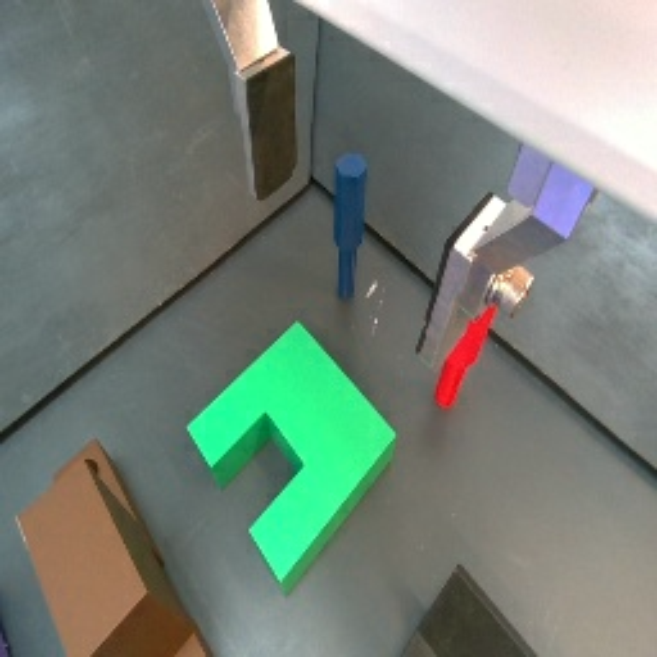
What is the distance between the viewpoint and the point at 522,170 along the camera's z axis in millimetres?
96

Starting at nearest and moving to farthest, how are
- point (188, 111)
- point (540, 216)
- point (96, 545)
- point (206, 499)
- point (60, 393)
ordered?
point (540, 216)
point (96, 545)
point (206, 499)
point (60, 393)
point (188, 111)

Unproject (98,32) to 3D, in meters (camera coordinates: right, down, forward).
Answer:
(-0.175, -0.177, 0.313)

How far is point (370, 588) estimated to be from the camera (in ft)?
0.818

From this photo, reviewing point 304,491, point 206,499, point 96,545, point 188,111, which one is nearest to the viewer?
point 96,545

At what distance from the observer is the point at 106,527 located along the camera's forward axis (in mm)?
169

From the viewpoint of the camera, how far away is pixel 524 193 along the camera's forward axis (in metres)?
0.097

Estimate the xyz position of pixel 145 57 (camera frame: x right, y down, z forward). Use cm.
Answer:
(-14.7, -17.1, 33.2)

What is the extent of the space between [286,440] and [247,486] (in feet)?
0.137

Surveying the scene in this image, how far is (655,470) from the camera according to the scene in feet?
0.921

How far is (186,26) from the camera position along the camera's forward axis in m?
0.348

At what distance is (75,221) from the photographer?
312 millimetres

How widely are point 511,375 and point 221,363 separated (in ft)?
0.766

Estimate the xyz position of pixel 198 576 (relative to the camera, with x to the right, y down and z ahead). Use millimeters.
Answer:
(-77, 117, 253)

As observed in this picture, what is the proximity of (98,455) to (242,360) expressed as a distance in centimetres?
11.4

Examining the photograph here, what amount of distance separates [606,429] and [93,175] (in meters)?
0.418

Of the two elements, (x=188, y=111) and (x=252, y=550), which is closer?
(x=252, y=550)

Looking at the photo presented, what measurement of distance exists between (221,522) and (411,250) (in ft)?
0.776

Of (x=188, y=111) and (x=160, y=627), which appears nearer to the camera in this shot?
(x=160, y=627)

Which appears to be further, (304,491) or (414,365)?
(414,365)

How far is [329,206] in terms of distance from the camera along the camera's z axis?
0.416 m

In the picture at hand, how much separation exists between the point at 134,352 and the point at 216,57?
0.212 m

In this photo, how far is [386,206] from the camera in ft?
1.261
